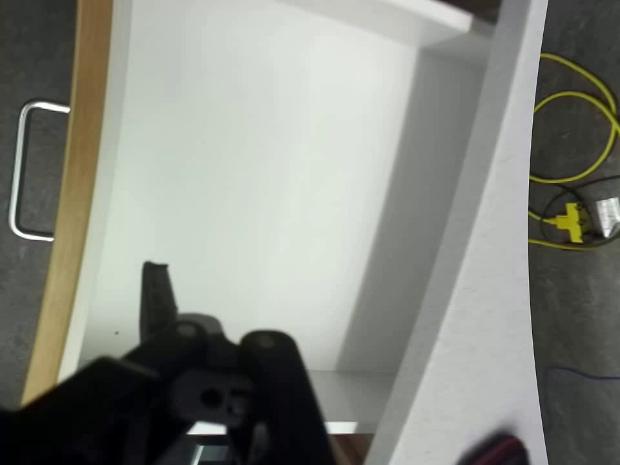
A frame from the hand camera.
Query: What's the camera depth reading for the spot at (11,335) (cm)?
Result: 115.2 centimetres
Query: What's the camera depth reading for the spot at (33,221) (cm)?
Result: 108.9 centimetres
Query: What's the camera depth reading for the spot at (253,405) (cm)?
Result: 9.0 centimetres
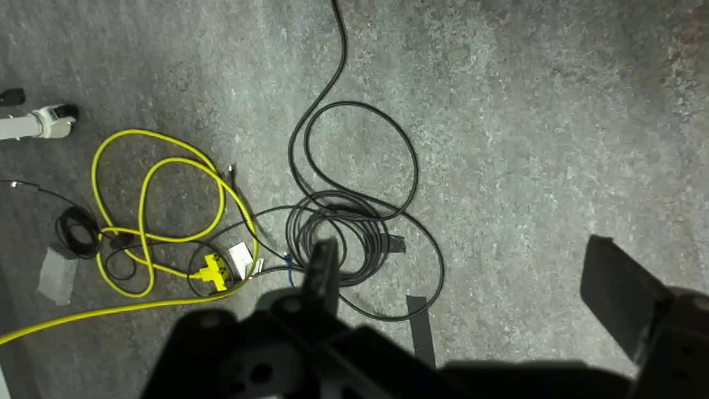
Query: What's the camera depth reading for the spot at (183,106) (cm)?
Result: 121.9 centimetres
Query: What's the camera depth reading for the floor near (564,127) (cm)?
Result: 88.4 centimetres
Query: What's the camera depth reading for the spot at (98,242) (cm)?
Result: 146.7 centimetres
